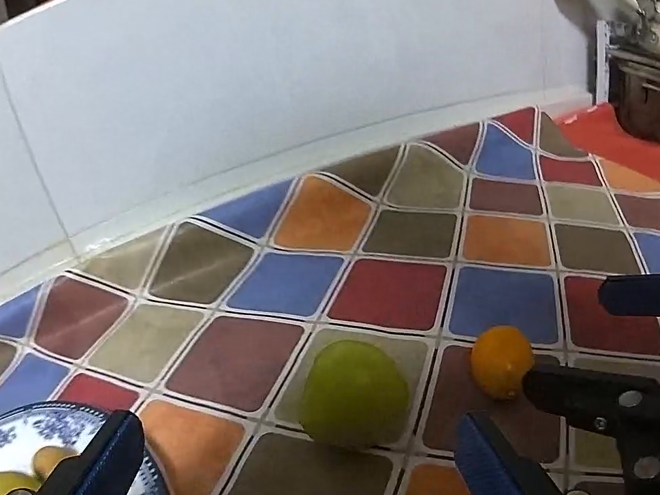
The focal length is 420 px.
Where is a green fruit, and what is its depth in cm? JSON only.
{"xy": [354, 403], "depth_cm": 16.5}
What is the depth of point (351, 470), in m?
0.179
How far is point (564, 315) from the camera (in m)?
0.222
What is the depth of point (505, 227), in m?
0.307
